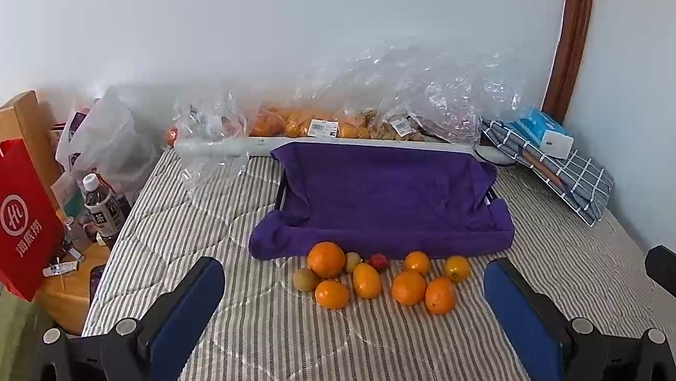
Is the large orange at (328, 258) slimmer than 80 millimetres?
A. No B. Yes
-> B
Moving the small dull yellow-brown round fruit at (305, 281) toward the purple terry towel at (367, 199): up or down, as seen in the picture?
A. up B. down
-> A
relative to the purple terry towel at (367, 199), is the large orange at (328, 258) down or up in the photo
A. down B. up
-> A
